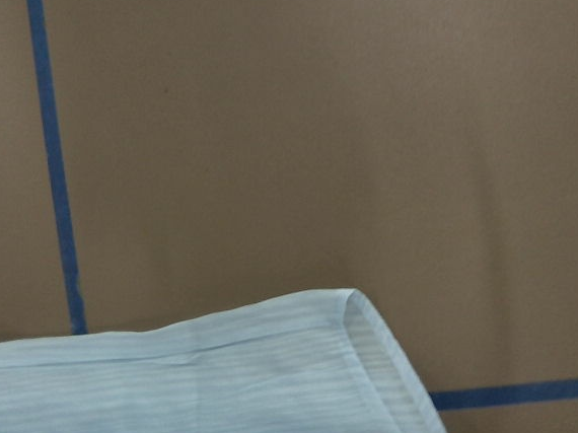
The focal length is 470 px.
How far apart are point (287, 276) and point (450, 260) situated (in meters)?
0.089

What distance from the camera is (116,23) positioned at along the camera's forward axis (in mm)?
286

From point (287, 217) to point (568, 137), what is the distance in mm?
153

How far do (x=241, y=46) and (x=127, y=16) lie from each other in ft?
0.245

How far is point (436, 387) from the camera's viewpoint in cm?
25.0

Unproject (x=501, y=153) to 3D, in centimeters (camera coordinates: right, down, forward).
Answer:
(11.3, -3.3, 25.1)

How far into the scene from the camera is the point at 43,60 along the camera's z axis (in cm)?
29.1

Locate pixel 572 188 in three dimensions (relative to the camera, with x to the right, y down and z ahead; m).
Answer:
(0.146, -0.015, 0.243)

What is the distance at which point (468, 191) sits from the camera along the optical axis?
25.3 centimetres

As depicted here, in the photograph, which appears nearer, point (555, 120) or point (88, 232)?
point (555, 120)

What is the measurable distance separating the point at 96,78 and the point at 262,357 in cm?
19.4

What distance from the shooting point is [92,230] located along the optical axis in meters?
0.281

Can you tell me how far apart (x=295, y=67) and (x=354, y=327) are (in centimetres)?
15.1

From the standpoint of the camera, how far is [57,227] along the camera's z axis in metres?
0.284

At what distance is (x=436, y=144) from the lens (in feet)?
0.847

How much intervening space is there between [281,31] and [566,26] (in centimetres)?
15.4

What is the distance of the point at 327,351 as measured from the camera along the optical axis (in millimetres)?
256

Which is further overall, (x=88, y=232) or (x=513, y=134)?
(x=88, y=232)

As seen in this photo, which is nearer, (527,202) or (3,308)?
(527,202)

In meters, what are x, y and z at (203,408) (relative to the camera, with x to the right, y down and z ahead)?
(-0.048, 0.108, 0.263)

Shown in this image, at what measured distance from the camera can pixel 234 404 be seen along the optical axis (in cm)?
26.0
